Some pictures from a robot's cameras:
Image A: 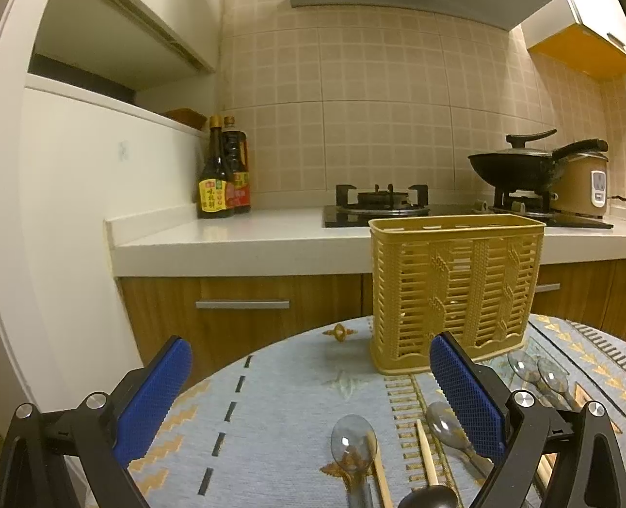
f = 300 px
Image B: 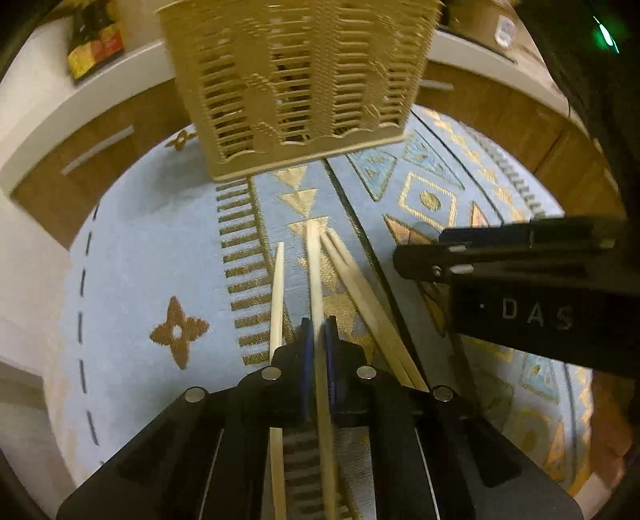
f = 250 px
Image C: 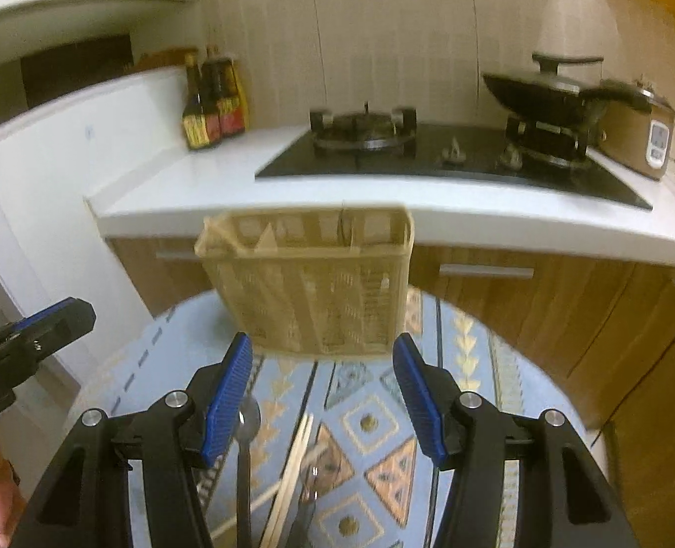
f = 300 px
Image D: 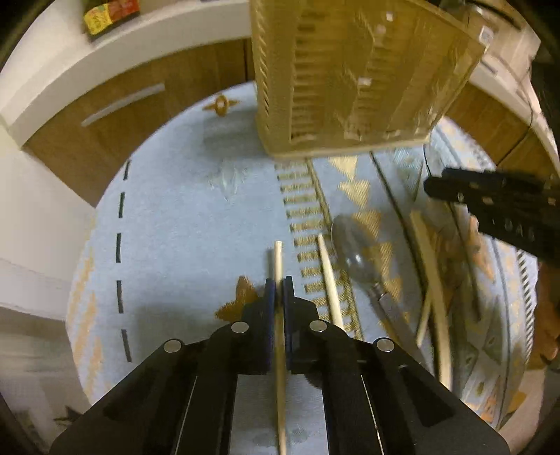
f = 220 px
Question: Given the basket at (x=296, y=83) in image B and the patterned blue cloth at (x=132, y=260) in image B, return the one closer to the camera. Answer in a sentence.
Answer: Comparing the basket at (x=296, y=83) in image B with the patterned blue cloth at (x=132, y=260) in image B, the nearer to the camera is the basket.

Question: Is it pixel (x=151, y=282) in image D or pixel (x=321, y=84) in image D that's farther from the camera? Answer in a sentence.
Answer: Of pixel (x=151, y=282) in image D and pixel (x=321, y=84) in image D, the one farther from the camera is pixel (x=151, y=282) in image D.

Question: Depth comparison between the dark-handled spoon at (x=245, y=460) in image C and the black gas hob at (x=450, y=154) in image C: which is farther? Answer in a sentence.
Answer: Looking at the dark-handled spoon at (x=245, y=460) in image C and the black gas hob at (x=450, y=154) in image C, the one further back is the black gas hob.

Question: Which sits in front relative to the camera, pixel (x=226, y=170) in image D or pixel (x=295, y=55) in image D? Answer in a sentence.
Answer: Between pixel (x=226, y=170) in image D and pixel (x=295, y=55) in image D, the one more in the foreground is pixel (x=295, y=55) in image D.

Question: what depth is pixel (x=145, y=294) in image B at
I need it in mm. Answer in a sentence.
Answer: The range from the camera to pixel (x=145, y=294) in image B is 136 millimetres.

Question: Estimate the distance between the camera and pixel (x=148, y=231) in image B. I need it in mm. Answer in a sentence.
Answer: From where the picture was taken, pixel (x=148, y=231) in image B is about 158 millimetres away.

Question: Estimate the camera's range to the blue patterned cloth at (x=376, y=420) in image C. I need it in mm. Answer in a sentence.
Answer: The camera depth at the blue patterned cloth at (x=376, y=420) in image C is 260 millimetres.

